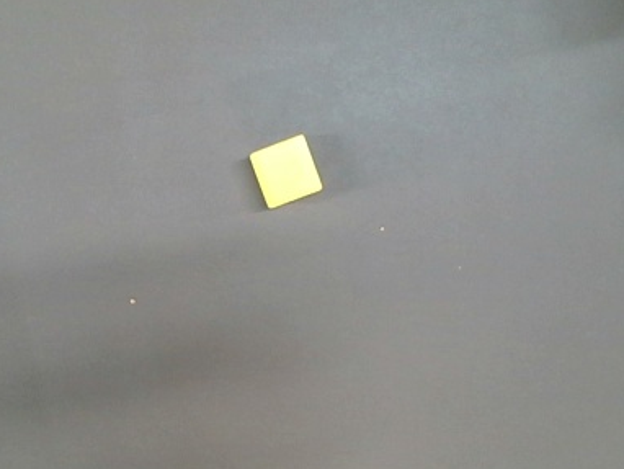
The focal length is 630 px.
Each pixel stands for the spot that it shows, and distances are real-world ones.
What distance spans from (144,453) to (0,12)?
0.434 m

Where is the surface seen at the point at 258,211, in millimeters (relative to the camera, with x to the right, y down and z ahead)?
(-50, -21, 588)

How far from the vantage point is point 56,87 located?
22.28 inches

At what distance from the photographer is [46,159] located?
573 mm

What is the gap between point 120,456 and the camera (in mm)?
610

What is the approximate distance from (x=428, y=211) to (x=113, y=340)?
32.3 cm

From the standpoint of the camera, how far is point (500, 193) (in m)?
0.596

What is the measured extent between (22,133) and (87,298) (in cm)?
16.3

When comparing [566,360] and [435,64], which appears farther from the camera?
[566,360]

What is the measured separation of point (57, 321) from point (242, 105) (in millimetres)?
270

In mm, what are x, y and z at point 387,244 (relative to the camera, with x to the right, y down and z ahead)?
(70, 10, 597)

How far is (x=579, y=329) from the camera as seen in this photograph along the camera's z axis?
24.18 inches

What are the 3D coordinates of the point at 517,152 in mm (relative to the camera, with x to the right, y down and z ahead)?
(184, -73, 592)

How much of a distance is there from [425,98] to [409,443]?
0.330m

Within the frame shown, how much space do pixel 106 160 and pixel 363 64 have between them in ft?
0.812

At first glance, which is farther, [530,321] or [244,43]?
[530,321]

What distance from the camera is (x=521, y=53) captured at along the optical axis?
0.582m

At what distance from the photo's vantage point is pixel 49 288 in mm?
587

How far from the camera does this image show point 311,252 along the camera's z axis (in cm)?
59.5

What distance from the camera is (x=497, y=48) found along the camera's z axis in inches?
22.85

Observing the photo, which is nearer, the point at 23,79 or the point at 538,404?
the point at 23,79
